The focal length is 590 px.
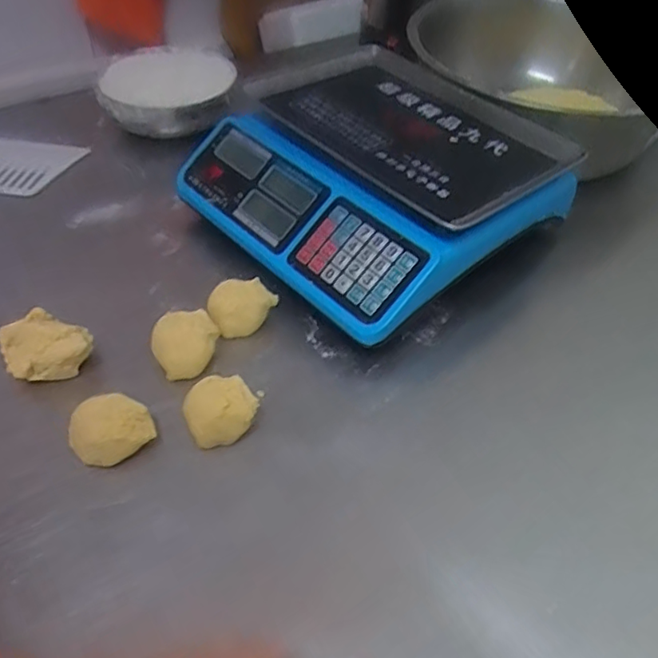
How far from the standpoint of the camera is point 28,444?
489mm

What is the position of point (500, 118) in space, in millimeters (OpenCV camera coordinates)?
(199, -245, 682)

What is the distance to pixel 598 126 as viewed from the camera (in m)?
0.71

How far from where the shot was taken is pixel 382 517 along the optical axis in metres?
0.46

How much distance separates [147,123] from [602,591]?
2.379 feet

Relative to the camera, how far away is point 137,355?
544 mm

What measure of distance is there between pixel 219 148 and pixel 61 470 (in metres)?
0.39

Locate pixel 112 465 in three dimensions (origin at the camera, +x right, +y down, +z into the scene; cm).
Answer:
(-17.5, 11.0, 47.4)

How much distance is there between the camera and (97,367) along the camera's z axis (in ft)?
1.78

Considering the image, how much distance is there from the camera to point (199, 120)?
82.1 cm

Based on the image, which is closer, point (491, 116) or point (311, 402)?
point (311, 402)

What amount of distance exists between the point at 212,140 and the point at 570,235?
471 millimetres

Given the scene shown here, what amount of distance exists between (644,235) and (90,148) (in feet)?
2.47

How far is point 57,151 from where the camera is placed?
73.9 centimetres

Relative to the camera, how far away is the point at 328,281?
1.838 ft

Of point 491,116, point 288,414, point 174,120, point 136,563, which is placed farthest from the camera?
point 174,120

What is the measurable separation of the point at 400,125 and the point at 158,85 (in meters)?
0.40

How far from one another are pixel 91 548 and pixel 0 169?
53.4cm

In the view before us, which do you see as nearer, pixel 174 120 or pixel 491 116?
pixel 491 116

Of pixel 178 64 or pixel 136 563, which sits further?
pixel 178 64

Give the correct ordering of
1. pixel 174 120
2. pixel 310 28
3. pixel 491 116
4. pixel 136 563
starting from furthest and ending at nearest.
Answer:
pixel 310 28, pixel 174 120, pixel 491 116, pixel 136 563

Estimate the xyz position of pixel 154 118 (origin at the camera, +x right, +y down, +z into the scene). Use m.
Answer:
(-0.230, -0.277, 0.771)

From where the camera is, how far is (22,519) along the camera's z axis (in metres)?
0.45
